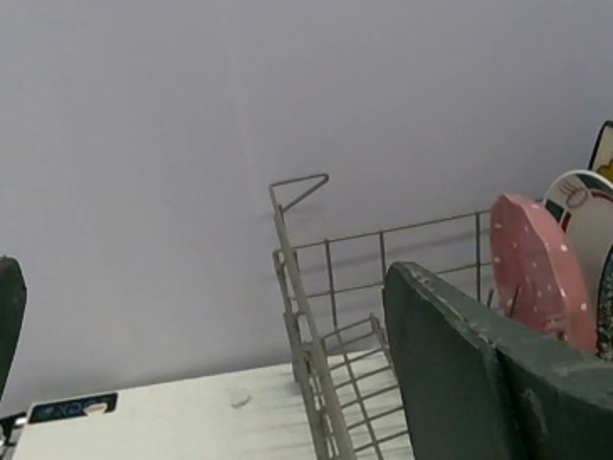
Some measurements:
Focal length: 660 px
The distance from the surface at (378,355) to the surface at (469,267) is 14.4 cm.
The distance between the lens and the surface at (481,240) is 77.5 cm.
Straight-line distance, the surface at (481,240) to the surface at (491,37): 22.9 cm.
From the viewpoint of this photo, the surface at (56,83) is 62.5 cm away.
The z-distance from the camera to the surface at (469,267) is 78.2 cm.
